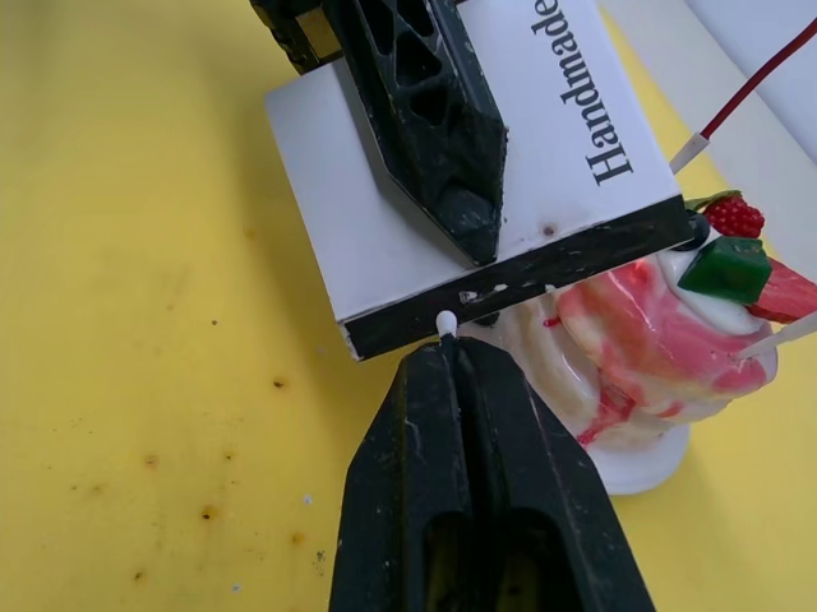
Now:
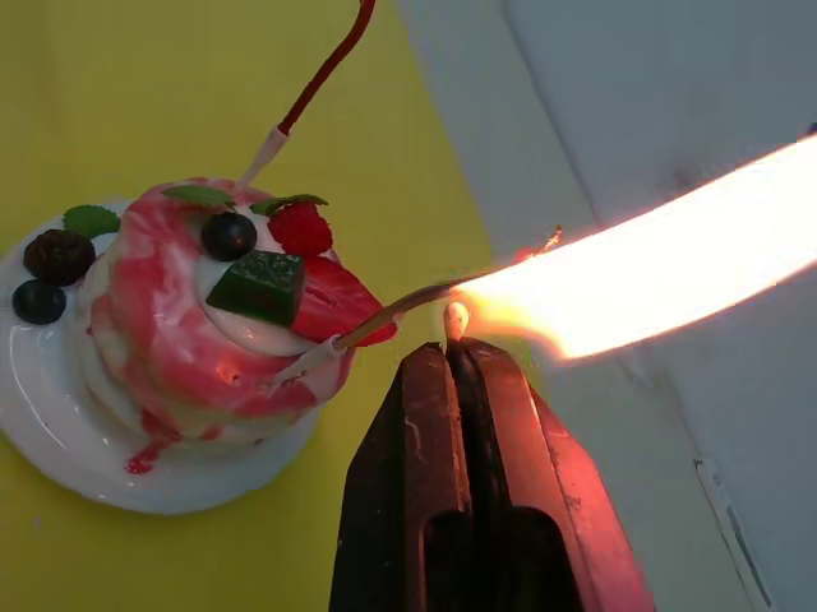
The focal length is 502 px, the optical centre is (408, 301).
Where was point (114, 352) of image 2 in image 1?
[588, 336]
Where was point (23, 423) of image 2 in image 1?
hidden
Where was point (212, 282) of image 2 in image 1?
[682, 268]
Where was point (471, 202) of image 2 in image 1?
hidden
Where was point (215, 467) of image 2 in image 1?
[638, 453]
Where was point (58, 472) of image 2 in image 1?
hidden
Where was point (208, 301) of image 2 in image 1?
[680, 285]
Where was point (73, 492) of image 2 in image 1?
hidden
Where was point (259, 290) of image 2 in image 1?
[734, 270]
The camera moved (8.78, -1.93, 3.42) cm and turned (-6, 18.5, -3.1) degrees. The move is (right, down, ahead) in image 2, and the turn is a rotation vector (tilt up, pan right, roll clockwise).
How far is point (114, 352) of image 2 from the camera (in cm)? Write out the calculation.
Match in image 1: (588, 336)
Lens distortion: small
With the camera's turn undone = (588, 336) rotated by (6, -18.5, 3.1) degrees = (418, 287)
Disparity in x = 418 - 114 = 304 px
Pixels from centre = 418 - 408 = 10 px
Depth = (focal length * move right - pixels from centre * move ahead) / disparity = (502 * 8.78 - 10 * 3.42) / 304 = (4407.56 - 34.2) / 304 = 4373.36 / 304 = 14.4 cm
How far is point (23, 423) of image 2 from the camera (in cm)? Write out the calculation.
Match in image 1: hidden, so can't triangulate
Depth by eye ≈ 14.9 cm
